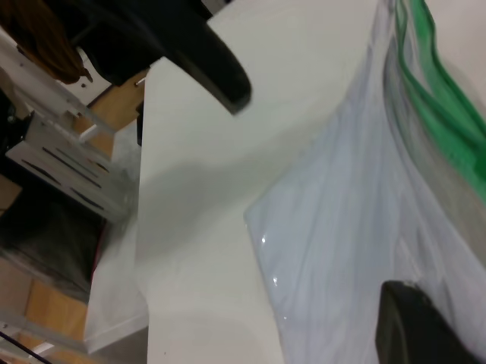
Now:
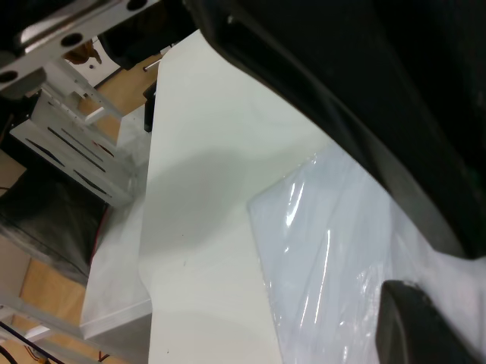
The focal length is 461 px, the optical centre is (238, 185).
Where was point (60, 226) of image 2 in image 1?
[59, 244]
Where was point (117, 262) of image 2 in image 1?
[117, 275]
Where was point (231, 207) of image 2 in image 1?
[220, 211]
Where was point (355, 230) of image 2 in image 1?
[331, 223]
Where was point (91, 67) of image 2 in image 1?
[83, 86]
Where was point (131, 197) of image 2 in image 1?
[128, 211]
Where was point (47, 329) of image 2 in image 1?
[52, 346]
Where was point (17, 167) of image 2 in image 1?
[13, 187]
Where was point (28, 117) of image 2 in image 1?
[22, 138]
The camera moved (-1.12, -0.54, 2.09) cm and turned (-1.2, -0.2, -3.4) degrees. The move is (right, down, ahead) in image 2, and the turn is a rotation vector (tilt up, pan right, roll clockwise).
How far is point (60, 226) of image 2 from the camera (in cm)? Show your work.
Same point in image 1: (59, 244)
Lens distortion: small
With the camera's turn undone = (59, 244) rotated by (1.2, 0.2, 3.4) degrees = (58, 224)
Disparity in x = 58 − 60 = -2 px, too small to triangulate
Estimated depth ≈ 109.2 cm
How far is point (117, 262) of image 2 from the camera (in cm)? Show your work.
Same point in image 1: (117, 275)
Lens distortion: small
With the camera's turn undone = (117, 275) rotated by (1.2, 0.2, 3.4) degrees = (114, 258)
Disparity in y = 258 − 262 = -4 px, too small to triangulate
Estimated depth ≈ 100.9 cm
